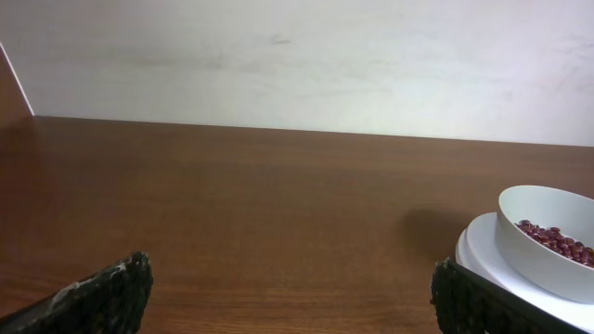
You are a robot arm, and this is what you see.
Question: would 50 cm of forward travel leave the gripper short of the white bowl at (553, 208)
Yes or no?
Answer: no

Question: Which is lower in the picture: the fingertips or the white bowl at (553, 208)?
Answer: the fingertips

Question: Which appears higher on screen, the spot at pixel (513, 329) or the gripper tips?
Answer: the gripper tips

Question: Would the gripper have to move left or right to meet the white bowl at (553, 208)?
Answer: right

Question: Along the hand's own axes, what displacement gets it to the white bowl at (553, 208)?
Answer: right: 26.7 cm; down: 10.2 cm; forward: 19.0 cm

